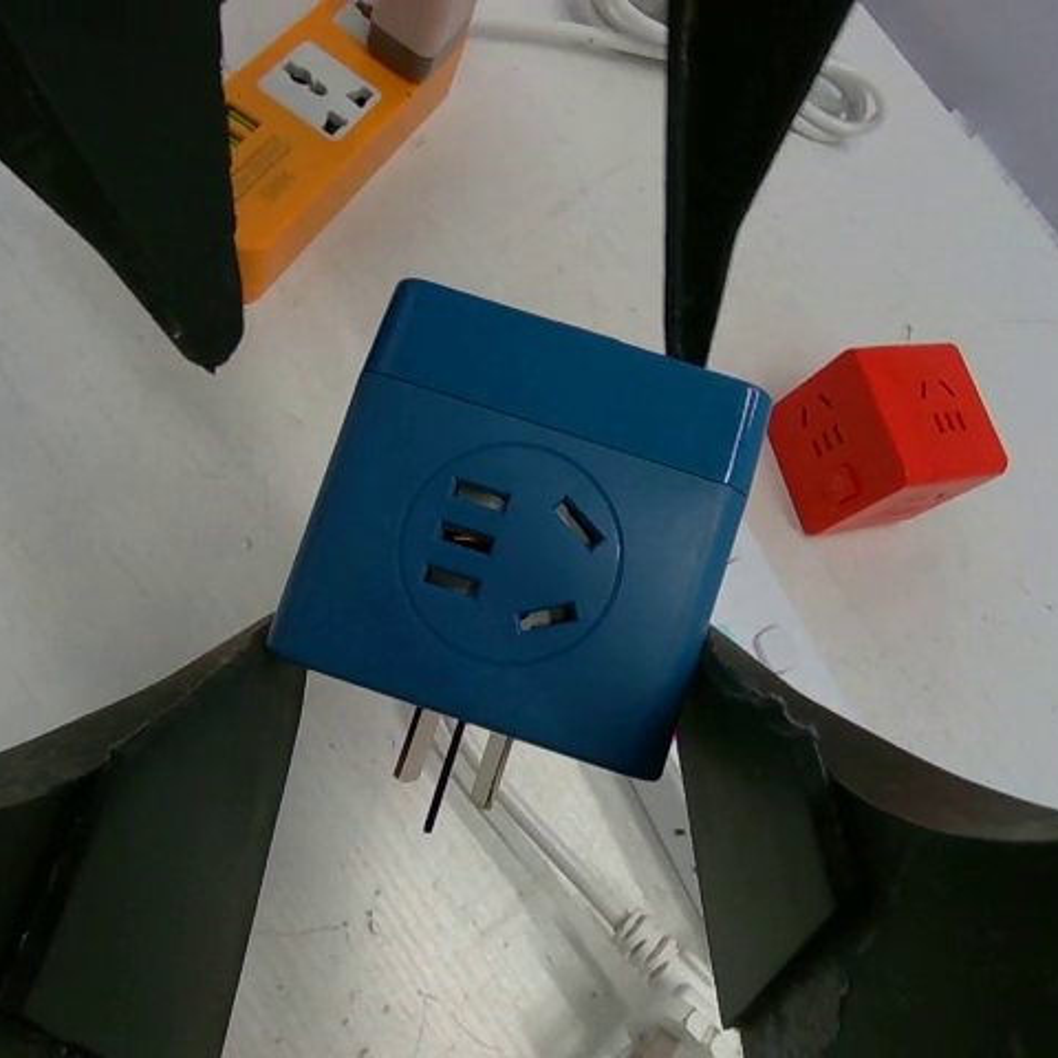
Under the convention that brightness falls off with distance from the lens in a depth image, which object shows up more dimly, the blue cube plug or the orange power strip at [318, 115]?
the orange power strip
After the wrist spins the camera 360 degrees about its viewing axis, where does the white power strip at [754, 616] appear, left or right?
right
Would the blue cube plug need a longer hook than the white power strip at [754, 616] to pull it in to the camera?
no
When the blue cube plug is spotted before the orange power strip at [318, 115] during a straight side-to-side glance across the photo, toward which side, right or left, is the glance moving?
left
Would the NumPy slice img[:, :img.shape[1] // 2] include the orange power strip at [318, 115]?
yes
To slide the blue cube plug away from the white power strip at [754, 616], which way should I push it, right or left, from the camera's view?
left
